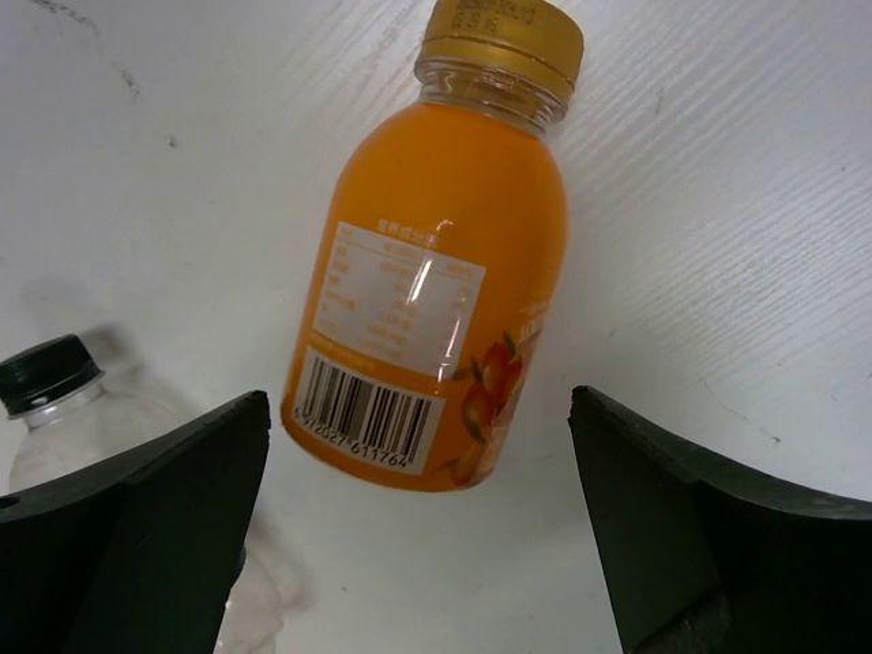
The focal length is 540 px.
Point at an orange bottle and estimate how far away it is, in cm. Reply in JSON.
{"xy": [477, 192], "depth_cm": 12.2}
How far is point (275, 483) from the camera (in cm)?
23.2
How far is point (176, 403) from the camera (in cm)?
22.1
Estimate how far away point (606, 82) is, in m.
0.154
